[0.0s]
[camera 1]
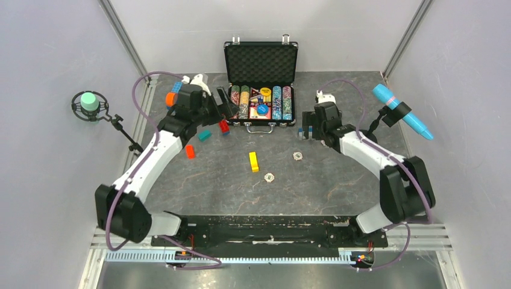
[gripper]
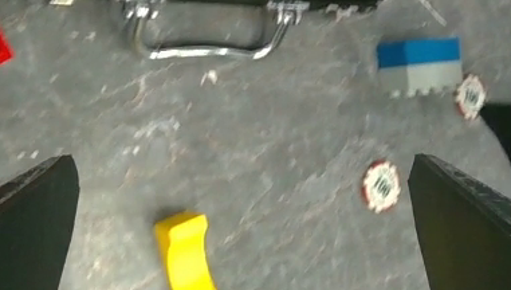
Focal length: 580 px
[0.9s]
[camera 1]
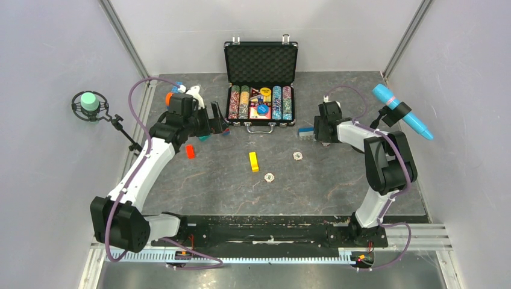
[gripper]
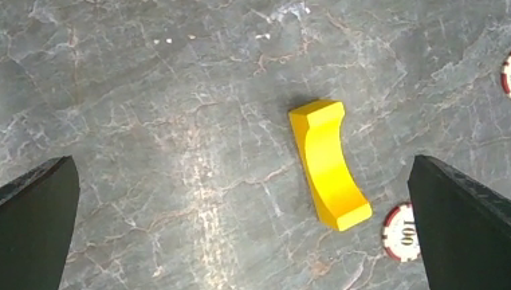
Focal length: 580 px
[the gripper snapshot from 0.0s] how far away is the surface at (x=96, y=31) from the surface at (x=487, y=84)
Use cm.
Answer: roughly 37.4 cm
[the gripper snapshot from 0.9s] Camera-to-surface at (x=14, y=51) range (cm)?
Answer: It's about 29.4 cm away.
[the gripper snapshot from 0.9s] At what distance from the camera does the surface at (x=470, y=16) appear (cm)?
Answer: 40.7 cm.
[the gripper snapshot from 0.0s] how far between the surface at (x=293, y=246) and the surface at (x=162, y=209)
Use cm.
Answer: Roughly 10.8 cm.
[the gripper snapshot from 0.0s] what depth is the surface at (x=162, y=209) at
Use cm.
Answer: 37.6 cm.
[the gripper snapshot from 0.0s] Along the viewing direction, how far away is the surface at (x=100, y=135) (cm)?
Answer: I'd estimate 35.3 cm.
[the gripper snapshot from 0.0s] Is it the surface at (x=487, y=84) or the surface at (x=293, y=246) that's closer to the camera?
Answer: the surface at (x=293, y=246)
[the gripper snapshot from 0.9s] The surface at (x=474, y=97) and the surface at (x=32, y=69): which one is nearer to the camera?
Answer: It looks like the surface at (x=32, y=69) is nearer.
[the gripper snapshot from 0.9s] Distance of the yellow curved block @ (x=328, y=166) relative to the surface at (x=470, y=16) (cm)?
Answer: That's roughly 15.4 cm.
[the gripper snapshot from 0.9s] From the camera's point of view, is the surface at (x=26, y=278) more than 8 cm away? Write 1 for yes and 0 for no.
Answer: 1
